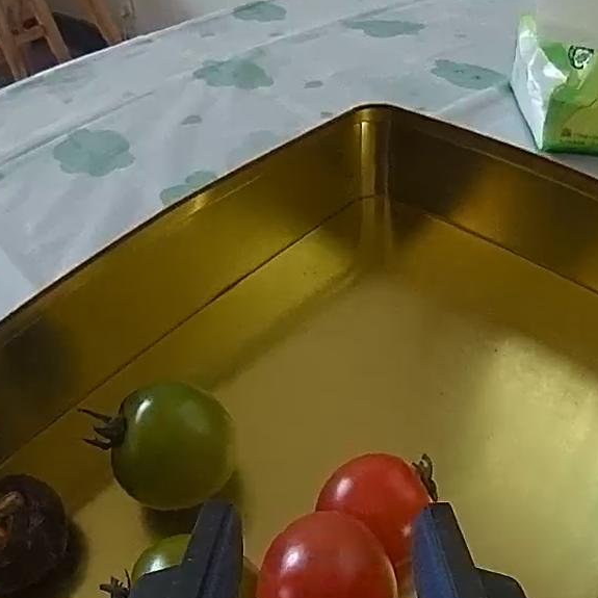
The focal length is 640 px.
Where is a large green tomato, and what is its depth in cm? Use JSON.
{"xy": [166, 439], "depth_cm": 16.7}
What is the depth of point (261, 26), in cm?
48.7
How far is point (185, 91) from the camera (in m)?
0.398
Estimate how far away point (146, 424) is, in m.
0.168
